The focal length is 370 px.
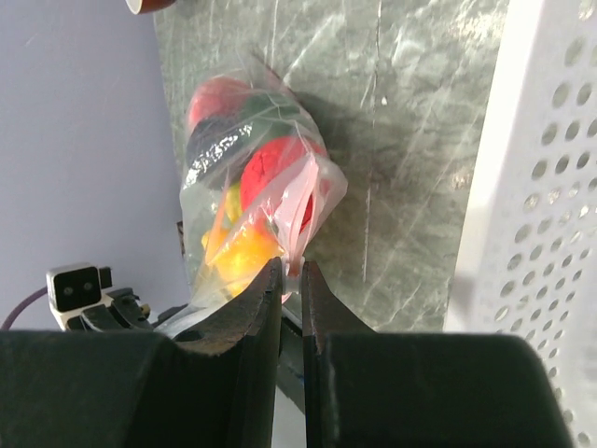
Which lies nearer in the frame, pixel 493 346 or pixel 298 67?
pixel 493 346

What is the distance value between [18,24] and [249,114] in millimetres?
489

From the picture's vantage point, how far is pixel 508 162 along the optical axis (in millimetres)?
108

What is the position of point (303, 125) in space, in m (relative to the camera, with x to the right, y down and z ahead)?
(-0.002, -0.069, 0.263)

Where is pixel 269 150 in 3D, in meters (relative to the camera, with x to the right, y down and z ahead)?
(-0.026, -0.051, 0.260)

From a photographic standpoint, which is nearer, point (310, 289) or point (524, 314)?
point (310, 289)

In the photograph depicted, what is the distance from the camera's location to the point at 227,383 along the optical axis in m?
0.054

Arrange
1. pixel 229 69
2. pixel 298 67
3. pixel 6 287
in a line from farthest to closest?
pixel 6 287, pixel 229 69, pixel 298 67

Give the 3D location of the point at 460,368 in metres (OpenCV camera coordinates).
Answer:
(0.013, 0.013, 0.032)

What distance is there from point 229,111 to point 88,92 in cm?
43.9

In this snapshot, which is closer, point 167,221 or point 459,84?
point 459,84

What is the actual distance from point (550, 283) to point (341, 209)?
181mm

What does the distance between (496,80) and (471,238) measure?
4.9 cm

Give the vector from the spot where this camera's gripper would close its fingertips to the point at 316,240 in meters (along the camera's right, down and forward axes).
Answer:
(0.016, -0.001, 0.213)

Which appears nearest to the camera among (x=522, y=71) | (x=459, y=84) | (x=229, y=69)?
(x=522, y=71)

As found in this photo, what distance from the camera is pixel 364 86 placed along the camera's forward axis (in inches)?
10.27

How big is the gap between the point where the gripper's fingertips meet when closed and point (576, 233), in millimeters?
119

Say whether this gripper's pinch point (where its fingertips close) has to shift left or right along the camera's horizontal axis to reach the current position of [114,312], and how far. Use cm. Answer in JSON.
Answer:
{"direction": "left", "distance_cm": 18.2}

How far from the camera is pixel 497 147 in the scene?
107 millimetres

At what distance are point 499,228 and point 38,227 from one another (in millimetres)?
720

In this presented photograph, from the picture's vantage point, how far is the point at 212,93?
0.329 metres

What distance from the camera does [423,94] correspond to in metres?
0.224

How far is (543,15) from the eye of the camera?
0.299ft

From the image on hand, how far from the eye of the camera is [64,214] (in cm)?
63.5

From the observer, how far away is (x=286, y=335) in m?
0.453

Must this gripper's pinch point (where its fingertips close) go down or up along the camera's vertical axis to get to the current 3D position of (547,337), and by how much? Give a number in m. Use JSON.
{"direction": "down", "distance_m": 0.038}

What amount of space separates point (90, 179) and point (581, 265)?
2.303 ft
